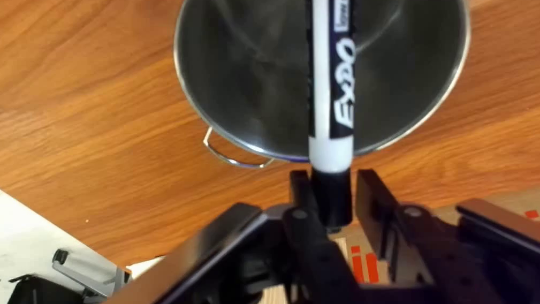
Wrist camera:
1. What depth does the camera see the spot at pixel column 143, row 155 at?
Its depth is about 28.0 cm.
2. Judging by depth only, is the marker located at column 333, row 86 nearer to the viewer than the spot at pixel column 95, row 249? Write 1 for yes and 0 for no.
1
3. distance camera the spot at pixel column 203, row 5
Maybe 14.8 cm.
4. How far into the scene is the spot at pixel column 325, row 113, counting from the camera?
13.6 cm or so.
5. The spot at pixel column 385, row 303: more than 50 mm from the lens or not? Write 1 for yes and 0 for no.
1
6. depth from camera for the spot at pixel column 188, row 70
The depth is 15.0 cm.
